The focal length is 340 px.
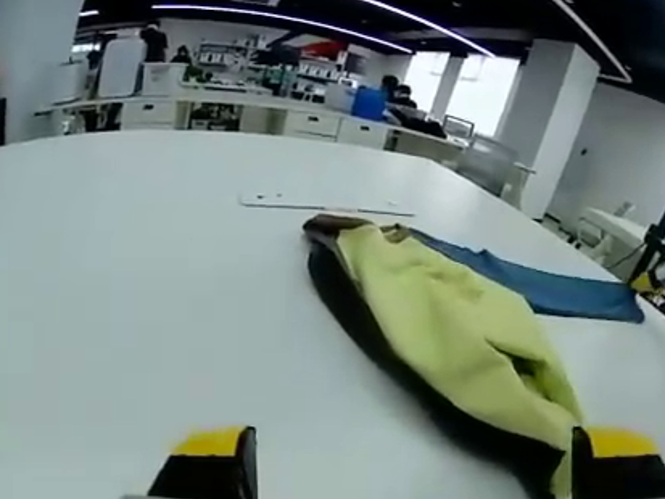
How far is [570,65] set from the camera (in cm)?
299.1

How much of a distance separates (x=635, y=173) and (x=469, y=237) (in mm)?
4673

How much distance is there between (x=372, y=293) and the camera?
281 millimetres

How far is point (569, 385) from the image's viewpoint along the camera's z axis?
0.19 metres

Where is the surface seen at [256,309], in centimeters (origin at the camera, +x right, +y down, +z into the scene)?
(-6.4, 4.8, 27.6)

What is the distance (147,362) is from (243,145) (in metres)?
0.71

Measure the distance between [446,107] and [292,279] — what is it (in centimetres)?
649.9

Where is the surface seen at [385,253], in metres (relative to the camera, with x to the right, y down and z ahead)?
(0.061, 0.004, 0.387)

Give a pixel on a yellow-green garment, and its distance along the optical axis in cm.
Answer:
[451,332], 22.9 cm

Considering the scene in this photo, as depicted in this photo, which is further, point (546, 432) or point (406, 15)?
point (406, 15)

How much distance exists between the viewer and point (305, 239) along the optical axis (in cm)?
41.2

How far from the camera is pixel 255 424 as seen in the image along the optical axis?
7.05 inches

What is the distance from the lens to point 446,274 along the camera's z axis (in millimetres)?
384

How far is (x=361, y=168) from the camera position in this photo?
822 mm

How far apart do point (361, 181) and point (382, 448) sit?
0.59 metres

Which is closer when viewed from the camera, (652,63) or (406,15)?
(652,63)

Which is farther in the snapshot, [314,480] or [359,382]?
[359,382]

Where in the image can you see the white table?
[73,313]

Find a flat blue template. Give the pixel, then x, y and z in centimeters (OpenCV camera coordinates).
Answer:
(548,285), at (31.3, 4.8, 42.3)

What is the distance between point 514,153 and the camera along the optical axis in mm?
2594

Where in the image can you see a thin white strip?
(322,205)
